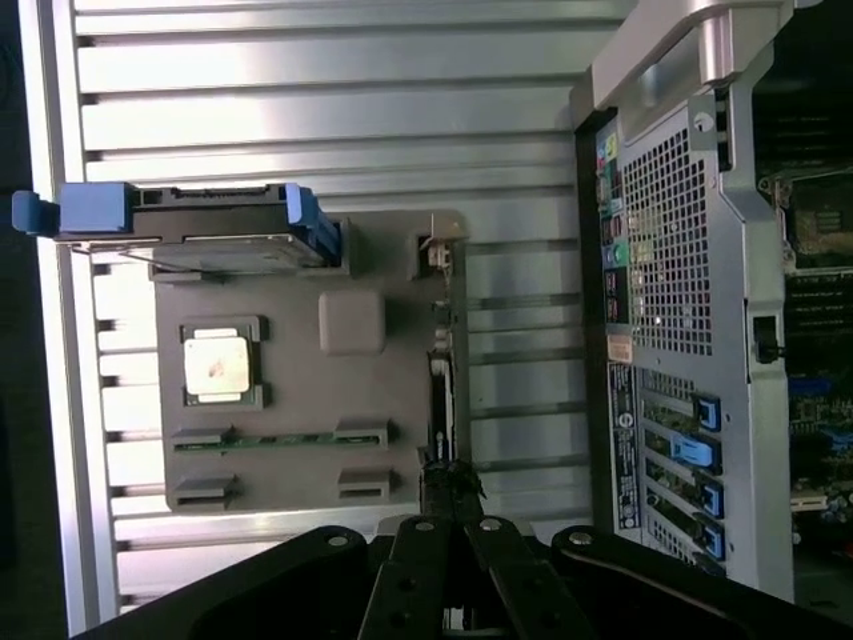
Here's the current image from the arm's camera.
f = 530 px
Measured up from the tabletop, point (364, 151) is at 0 inches.
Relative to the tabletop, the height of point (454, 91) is 0 inches.
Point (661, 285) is 4 inches above the tabletop.
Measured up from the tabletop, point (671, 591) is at 12 inches.
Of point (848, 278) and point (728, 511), point (848, 278) is lower.
